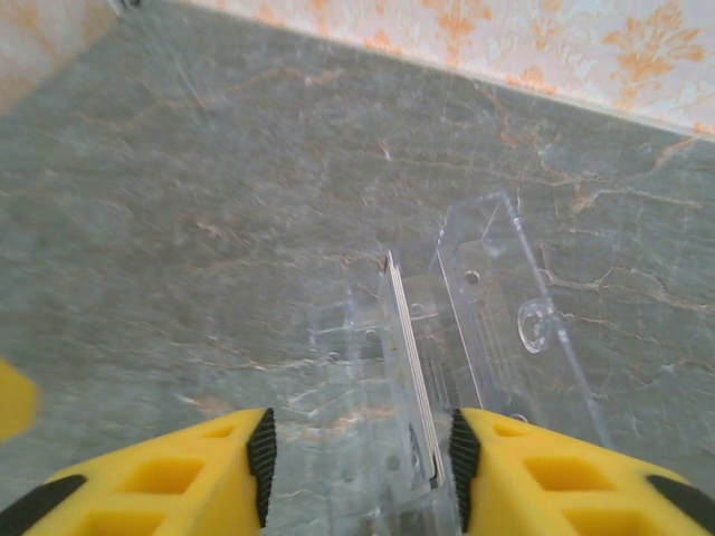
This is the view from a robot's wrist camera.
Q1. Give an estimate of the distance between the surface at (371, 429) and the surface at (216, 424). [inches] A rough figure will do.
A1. Estimated: 6 inches.

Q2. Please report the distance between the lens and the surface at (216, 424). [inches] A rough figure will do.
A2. The surface at (216, 424) sits about 3 inches away.

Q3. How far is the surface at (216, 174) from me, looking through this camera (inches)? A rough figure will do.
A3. The depth is 13 inches.

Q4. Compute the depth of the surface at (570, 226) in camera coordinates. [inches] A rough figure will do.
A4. 11 inches.

